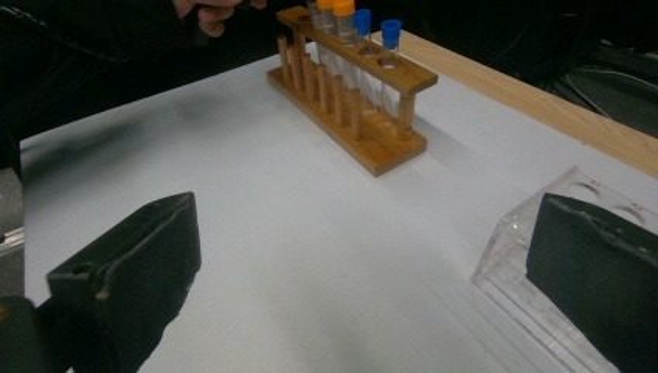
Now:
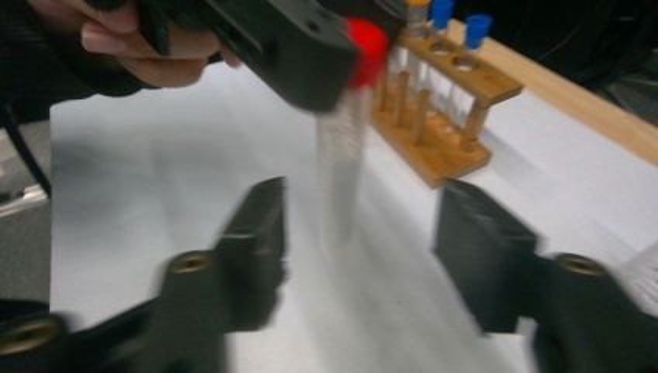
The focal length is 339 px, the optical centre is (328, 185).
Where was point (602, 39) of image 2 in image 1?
[551, 35]
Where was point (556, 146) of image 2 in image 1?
[487, 129]
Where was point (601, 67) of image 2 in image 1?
[554, 61]
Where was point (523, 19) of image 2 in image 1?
[477, 23]
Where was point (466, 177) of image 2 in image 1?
[407, 163]
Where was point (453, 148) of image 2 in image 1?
[393, 139]
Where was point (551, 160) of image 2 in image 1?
[482, 141]
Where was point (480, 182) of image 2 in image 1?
[419, 167]
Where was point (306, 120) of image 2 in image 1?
[261, 129]
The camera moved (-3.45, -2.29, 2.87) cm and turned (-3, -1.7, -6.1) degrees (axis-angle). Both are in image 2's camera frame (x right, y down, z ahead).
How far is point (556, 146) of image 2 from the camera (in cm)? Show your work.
In image 1: (487, 129)
Lens distortion: small
With the camera's turn undone = (487, 129) rotated by (3, 1.7, 6.1) degrees = (507, 128)
Parallax in x = 507 - 556 = -49 px
Pixels from centre = 507 - 328 = 179 px
Depth = (focal length * move right - pixels from centre * move ahead) / parallax = (339 * (-3.45) - 179 * 2.87) / (-49) = (-1169.55 - 513.73) / (-49) = -1683.28 / (-49) = 34.4 cm
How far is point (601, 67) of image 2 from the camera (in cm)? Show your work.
In image 1: (554, 61)
Lens distortion: small
With the camera's turn undone = (554, 61) rotated by (3, 1.7, 6.1) degrees = (587, 64)
Parallax in x = 587 - 601 = -14 px
Pixels from centre = 587 - 328 = 259 px
Depth = (focal length * move right - pixels from centre * move ahead) / parallax = (339 * (-3.45) - 259 * 2.87) / (-14) = (-1169.55 - 743.33) / (-14) = -1912.88 / (-14) = 136.6 cm
